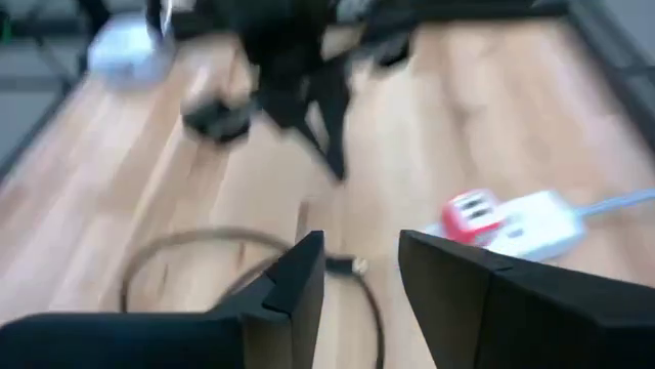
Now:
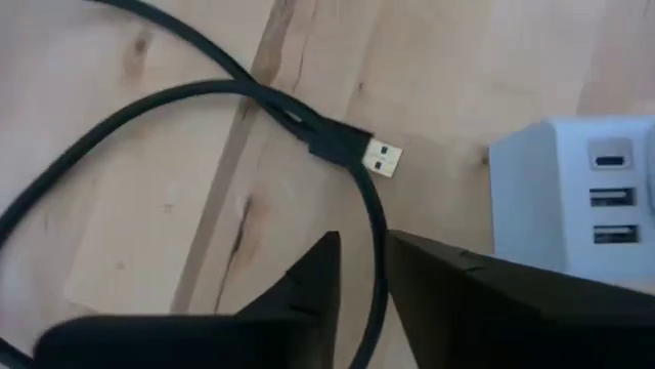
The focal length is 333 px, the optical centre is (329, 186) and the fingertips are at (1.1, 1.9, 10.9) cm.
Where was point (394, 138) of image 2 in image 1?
[366, 257]
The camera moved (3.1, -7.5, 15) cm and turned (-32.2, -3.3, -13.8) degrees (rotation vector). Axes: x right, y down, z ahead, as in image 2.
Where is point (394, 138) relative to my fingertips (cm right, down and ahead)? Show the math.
Same point in image 1: (366, 257)
Lens distortion: small
With the camera's turn undone = (366, 257) rotated by (32.2, 3.3, 13.8) degrees = (392, 75)
Disparity in y = 75 - 138 = -63 px
Pixels from centre = 75 - 186 = -111 px
Depth = (focal length × move down - pixels from centre × move ahead) / disparity = (333 × (-7.5) - (-111) × 15) / (-63) = (-2497.5 - (-1665)) / (-63) = -832.5 / (-63) = 13.2 cm
Right of the camera = (x - centre x) × depth / focal length = (394 - 329) × 13.2 / 333 = 2.6 cm
Down from the camera = (y - centre y) × depth / focal length = (138 - 186) × 13.2 / 333 = -1.9 cm
Offset = (right, down, depth) - fingertips = (2.6, -1.9, 13.2) - (1.1, 1.9, 10.9) = (1.5, -3.8, 2.3) cm
If I closed now, would that point be between the fingertips? no
